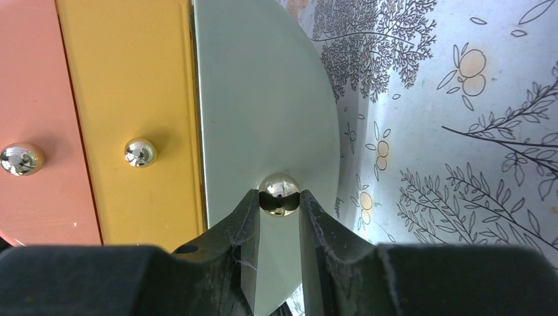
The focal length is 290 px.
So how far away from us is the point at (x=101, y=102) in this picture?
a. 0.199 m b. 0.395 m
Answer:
a
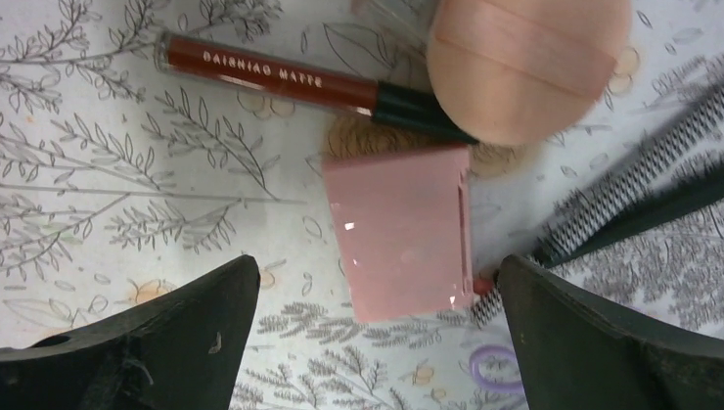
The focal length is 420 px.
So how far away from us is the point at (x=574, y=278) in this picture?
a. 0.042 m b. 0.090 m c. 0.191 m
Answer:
c
